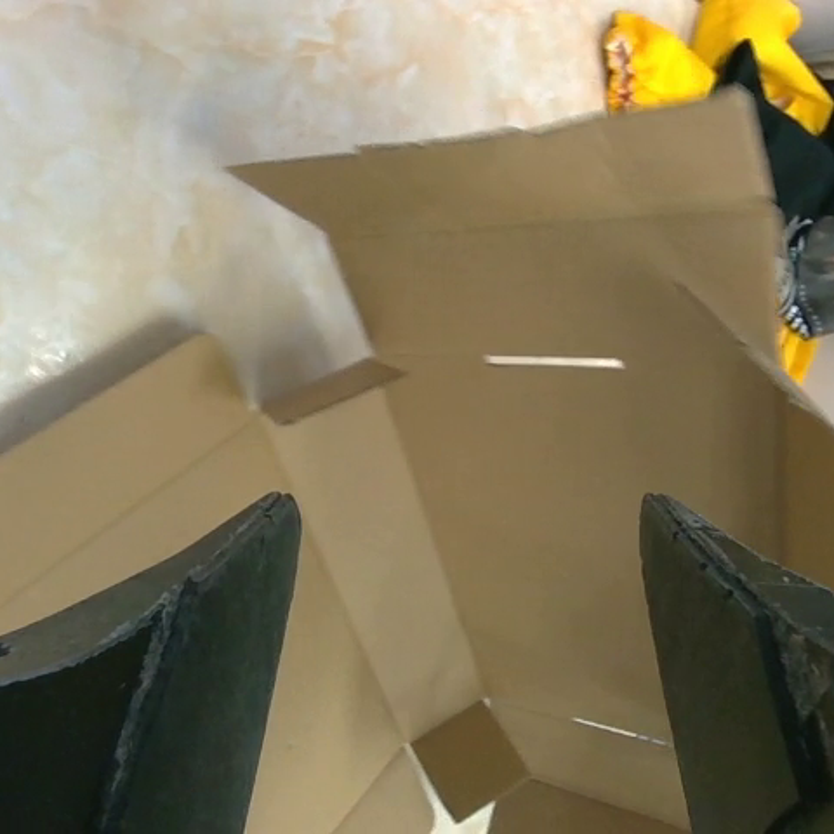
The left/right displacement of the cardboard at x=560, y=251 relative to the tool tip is 31 mm to the right.
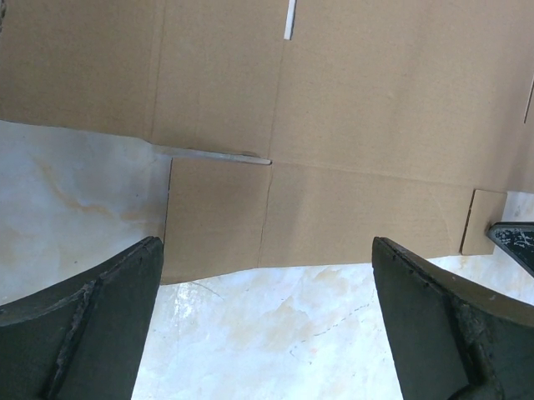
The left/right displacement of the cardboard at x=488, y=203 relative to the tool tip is 190 mm to the right.
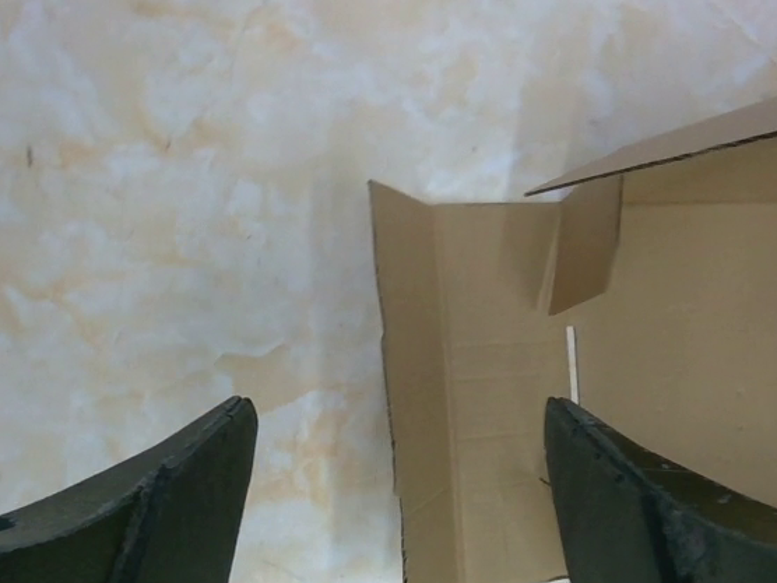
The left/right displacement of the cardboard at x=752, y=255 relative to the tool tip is 182 mm to the right.
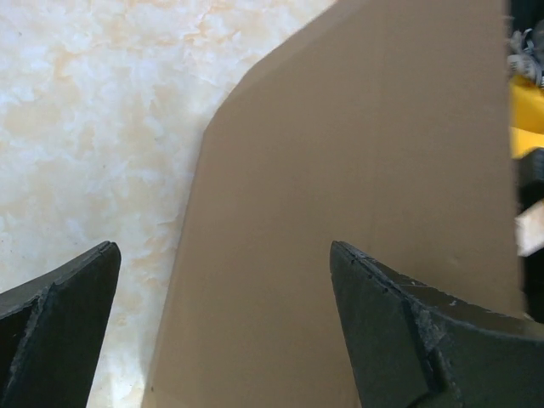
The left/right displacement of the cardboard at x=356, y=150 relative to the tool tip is 63 mm to the right.
